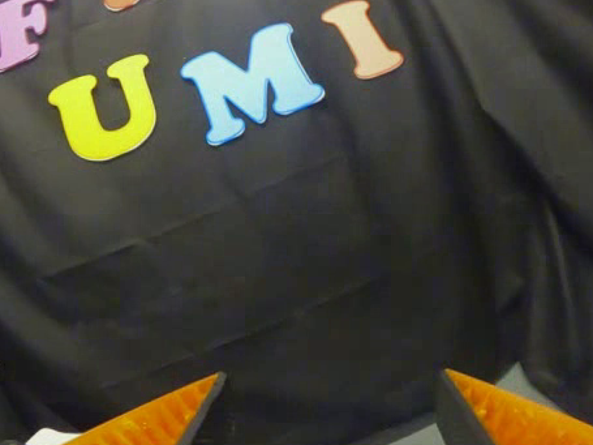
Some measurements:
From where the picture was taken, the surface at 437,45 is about 1131 millimetres away.
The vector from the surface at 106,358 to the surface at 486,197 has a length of 1203 millimetres.
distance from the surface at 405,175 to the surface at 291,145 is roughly 333 millimetres
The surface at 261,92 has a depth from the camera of 1158 millimetres.
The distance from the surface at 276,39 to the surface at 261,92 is 205 millimetres.
